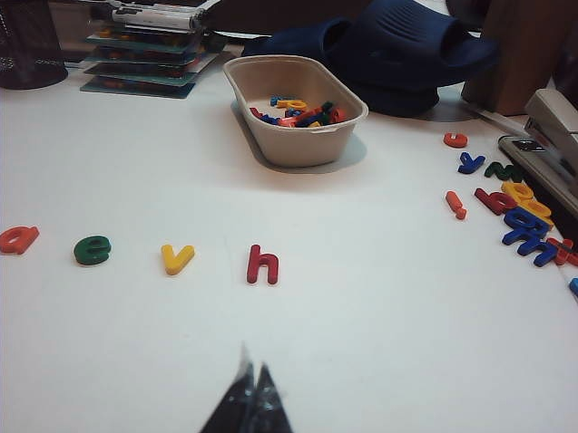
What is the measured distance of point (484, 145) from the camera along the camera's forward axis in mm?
440

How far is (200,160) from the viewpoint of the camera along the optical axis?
38.9 cm

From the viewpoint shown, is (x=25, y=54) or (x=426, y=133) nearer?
(x=426, y=133)

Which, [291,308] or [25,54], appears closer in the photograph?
[291,308]

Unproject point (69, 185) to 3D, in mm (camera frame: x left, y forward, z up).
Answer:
(184, 349, 26)

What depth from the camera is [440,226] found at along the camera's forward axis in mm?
326

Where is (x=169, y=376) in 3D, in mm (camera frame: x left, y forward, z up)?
(63, 218, -84)

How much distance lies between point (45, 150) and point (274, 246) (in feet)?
0.823

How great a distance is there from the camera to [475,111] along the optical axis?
19.62 inches

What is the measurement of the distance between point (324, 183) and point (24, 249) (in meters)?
0.234

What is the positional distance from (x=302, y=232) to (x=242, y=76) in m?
0.242

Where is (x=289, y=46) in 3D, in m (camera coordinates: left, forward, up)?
(-0.001, 0.515, 0.212)

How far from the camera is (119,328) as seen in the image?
0.239 metres

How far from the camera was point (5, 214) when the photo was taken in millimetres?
315

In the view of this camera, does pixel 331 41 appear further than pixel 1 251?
Yes

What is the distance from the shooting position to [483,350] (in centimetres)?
23.9

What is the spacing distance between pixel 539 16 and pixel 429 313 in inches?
14.33

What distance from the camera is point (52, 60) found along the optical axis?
51.2cm

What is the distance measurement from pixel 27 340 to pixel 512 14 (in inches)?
20.39

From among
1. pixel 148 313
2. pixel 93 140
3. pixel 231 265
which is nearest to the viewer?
pixel 148 313

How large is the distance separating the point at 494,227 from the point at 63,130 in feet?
1.360

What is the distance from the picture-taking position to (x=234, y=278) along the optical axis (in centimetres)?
27.4

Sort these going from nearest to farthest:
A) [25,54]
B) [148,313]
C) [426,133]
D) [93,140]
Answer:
[148,313] → [93,140] → [426,133] → [25,54]
